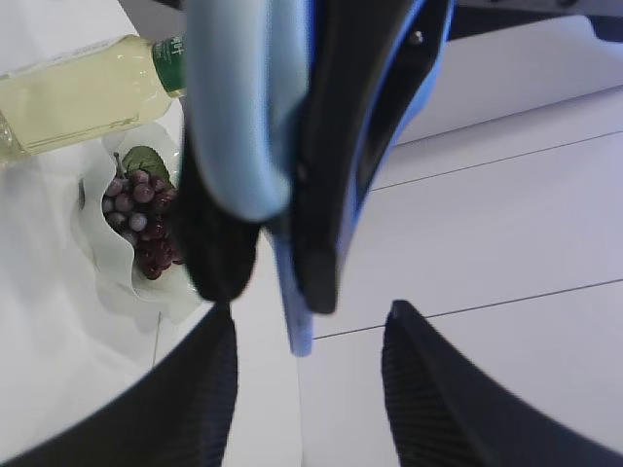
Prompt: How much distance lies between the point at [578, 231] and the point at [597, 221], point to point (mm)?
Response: 49mm.

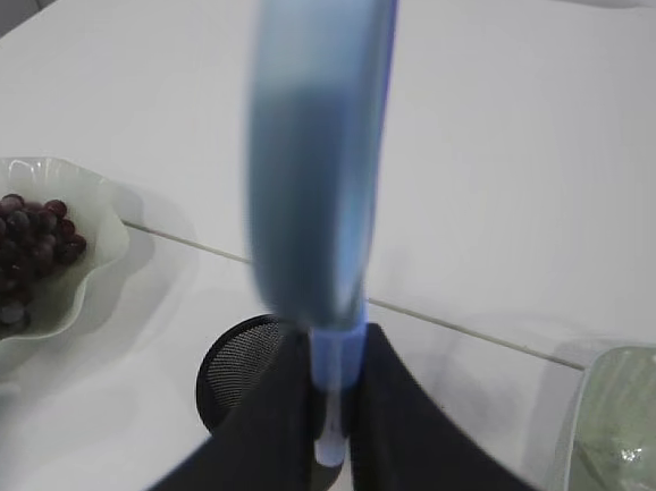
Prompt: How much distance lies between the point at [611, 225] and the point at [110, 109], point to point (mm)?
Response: 543mm.

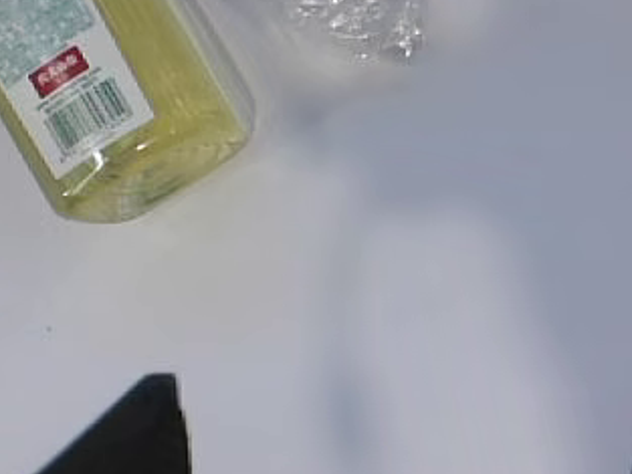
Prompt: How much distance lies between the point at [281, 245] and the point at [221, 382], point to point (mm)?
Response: 53mm.

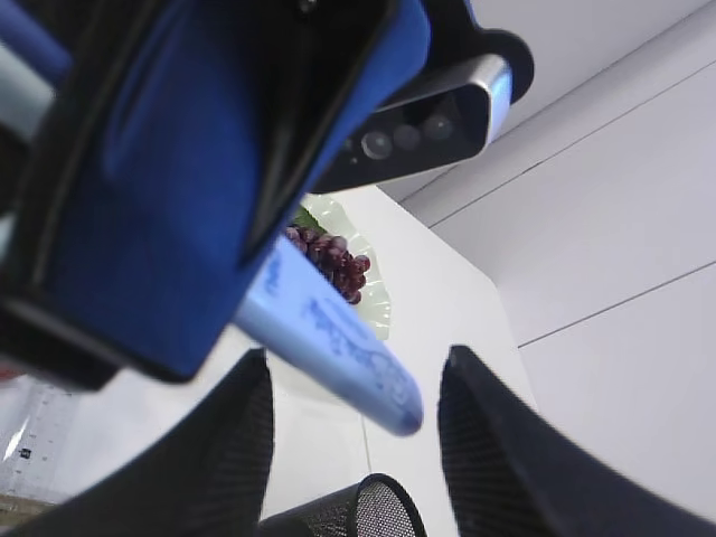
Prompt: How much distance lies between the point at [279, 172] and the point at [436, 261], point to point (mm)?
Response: 965mm.

